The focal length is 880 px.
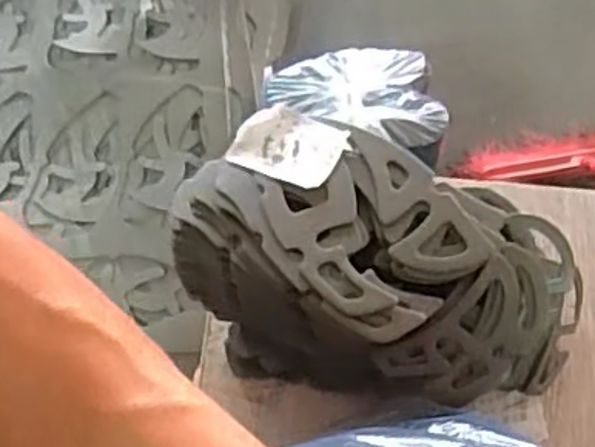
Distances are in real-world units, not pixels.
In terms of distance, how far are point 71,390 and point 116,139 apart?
1.056 metres

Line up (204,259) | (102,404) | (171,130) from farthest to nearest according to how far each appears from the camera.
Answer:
(171,130), (204,259), (102,404)

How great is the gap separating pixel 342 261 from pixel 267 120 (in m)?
0.112

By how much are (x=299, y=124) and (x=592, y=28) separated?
1186 mm

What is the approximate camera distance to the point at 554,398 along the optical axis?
26.19 inches

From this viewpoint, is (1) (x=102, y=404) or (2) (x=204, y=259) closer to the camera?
(1) (x=102, y=404)

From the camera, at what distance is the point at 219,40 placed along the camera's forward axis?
1355 mm

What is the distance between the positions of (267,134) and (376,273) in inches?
4.66

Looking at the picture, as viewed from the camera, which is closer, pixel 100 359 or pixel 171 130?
pixel 100 359

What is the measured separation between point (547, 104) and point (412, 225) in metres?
1.122

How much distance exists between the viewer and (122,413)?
30.0cm

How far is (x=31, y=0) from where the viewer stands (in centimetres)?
138.4

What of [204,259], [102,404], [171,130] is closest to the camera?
[102,404]

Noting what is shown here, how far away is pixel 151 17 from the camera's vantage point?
1.372m

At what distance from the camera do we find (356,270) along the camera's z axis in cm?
53.6

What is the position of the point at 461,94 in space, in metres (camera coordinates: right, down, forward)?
(0.303, -0.235, 1.616)

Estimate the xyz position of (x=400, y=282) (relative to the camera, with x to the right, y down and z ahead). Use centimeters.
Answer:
(6.3, 3.6, 53.5)

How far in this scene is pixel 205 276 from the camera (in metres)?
0.609

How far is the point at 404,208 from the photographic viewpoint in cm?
54.9

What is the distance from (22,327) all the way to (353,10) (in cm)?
144.2

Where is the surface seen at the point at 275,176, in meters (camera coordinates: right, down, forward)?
(-0.013, -0.030, 0.573)

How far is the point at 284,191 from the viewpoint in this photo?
1.841 ft
